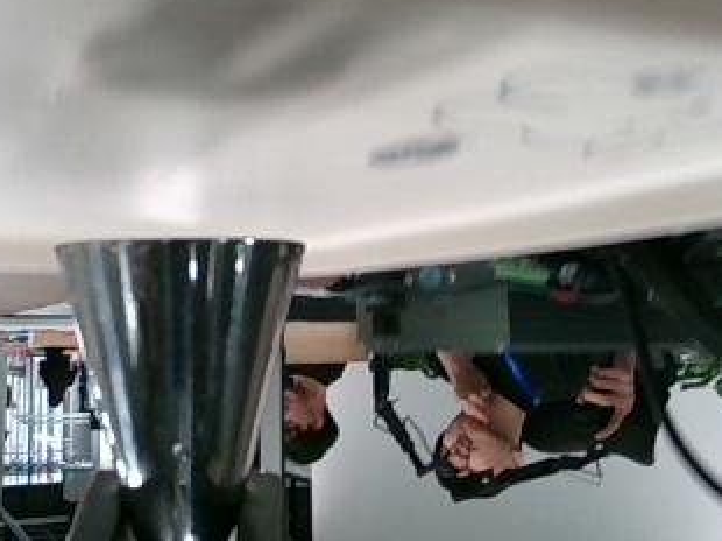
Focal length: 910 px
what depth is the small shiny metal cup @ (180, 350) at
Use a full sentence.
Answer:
The distance between the camera and the small shiny metal cup @ (180, 350) comes out to 0.132 m.
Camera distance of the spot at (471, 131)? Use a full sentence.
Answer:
The range from the camera to the spot at (471, 131) is 0.186 m.
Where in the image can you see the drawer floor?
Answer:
I don't see any drawer floor in this image.
